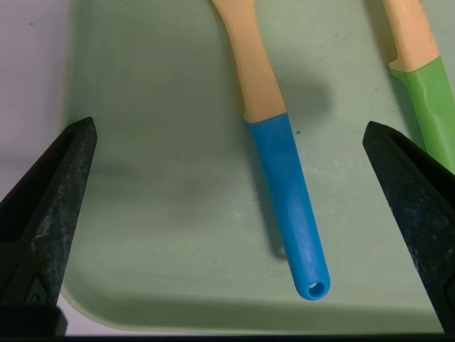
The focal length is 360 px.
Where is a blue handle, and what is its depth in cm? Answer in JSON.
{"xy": [286, 201], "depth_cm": 13.3}
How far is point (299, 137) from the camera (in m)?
0.14
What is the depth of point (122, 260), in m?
0.15
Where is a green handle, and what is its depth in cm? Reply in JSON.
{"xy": [437, 112], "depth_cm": 13.7}
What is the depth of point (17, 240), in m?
0.07
